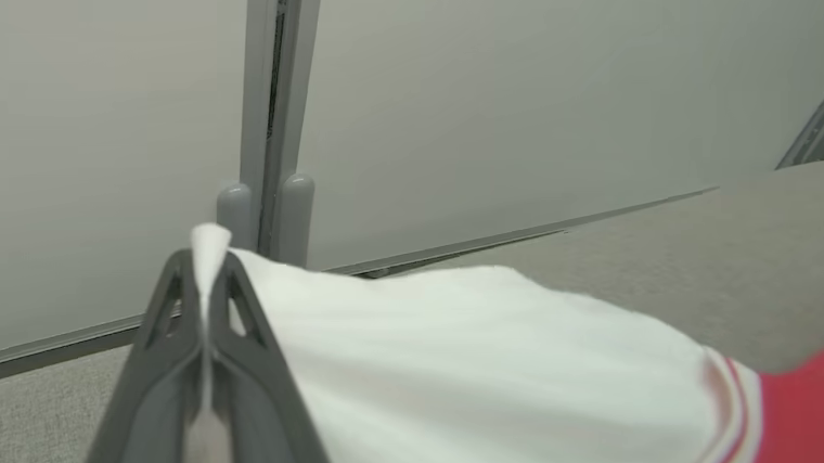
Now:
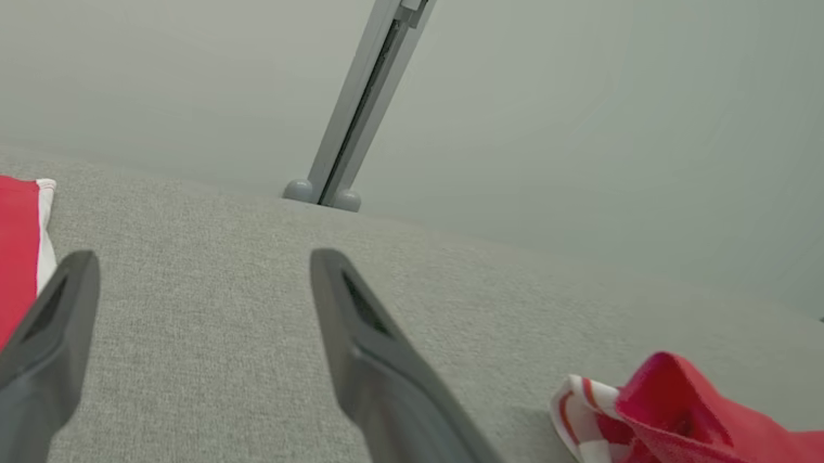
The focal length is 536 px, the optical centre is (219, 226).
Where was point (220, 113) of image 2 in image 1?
[90, 148]
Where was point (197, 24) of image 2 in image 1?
[0, 44]
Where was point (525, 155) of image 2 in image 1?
[499, 54]
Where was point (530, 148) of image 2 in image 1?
[504, 43]
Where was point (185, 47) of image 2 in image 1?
out of view
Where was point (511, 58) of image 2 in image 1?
out of view
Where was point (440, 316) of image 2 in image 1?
out of view
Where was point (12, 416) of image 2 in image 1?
on the gripper
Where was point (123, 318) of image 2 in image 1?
out of view
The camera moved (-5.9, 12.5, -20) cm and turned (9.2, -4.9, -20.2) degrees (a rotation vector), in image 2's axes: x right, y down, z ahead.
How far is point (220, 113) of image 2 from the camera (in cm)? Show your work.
Match in image 1: (90, 148)
Lens distortion: small
Corrected for the turn = (90, 148) rotated by (-9.2, 4.9, 20.2) degrees = (157, 203)
Parallax in y = 203 - 113 = 90 px
Pixels from centre = 203 - 226 = -23 px
Depth = (focal length * move down - pixels from centre * move ahead) / parallax = (536 * 12.5 - (-23) * (-20)) / 90 = (6700 - 460) / 90 = 6240 / 90 = 69.3 cm
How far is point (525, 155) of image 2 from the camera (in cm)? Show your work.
Match in image 1: (499, 54)
Lens distortion: small
Corrected for the turn = (499, 54) rotated by (-9.2, 4.9, 20.2) degrees = (581, 254)
Parallax in y = 254 - 155 = 99 px
Pixels from centre = 254 - 226 = 28 px
Depth = (focal length * move down - pixels from centre * move ahead) / parallax = (536 * 12.5 - 28 * (-20)) / 99 = (6700 - (-560)) / 99 = 7260 / 99 = 73.3 cm
